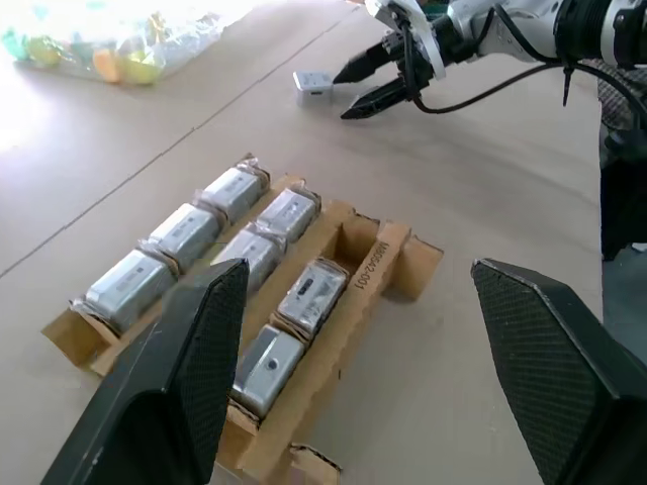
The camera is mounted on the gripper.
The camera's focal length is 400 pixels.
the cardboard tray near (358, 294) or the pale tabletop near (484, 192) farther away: pale tabletop
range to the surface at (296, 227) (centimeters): 26
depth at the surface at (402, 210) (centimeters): 33
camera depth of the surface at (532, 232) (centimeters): 33
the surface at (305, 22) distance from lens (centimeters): 59
